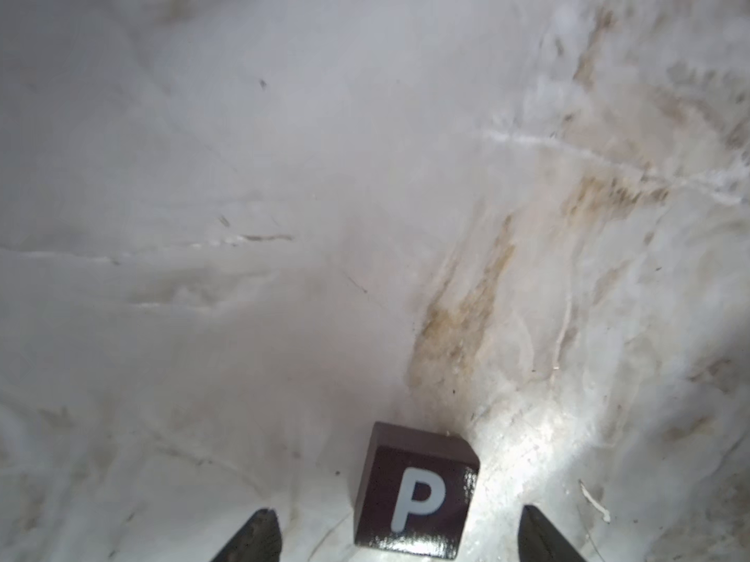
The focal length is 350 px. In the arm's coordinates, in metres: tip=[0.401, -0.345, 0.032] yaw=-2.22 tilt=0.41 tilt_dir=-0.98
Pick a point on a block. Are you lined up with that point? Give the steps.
Block: at (420, 469)
Spot straight below the gripper: (398, 518)
Error right in the picture ≈ 0.006 m
Error up in the picture ≈ 0.013 m
Picture right, in the arm's axes = (cos(yaw), sin(yaw)) = (cos(-2.22), sin(-2.22)) = (-0.605, -0.797)
Picture up, in the arm's axes = (-sin(yaw), cos(yaw)) = (0.797, -0.605)
Move = error right × picture right + error up × picture up = 0.006 × (-0.605, -0.797) + 0.013 × (0.797, -0.605) = (0.007, -0.013) m
New position = tip + move = (0.401, -0.345) + (0.007, -0.013) = (0.408, -0.358) m
Length of the move = √(0.007² + (-0.013)²) = 0.015 m
Lined up (within 0.02 m)? 0.015 < 0.02, so yes
